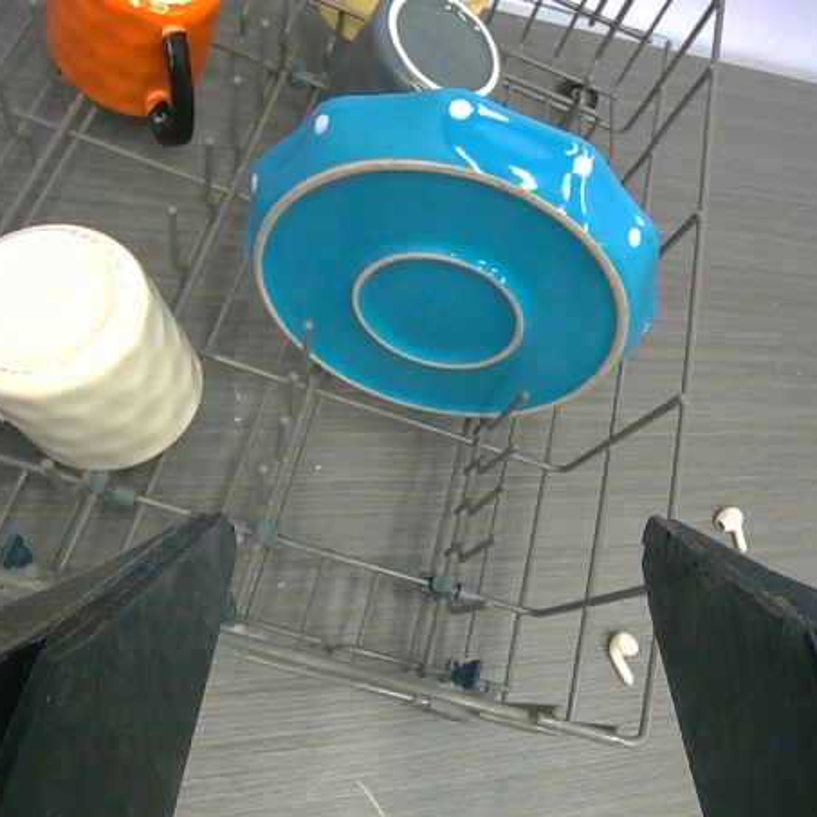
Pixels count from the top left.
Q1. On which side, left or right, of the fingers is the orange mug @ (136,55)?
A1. That's left.

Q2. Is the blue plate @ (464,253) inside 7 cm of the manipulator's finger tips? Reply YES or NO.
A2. NO

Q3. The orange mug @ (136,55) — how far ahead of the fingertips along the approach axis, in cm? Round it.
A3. About 33 cm, forward only.

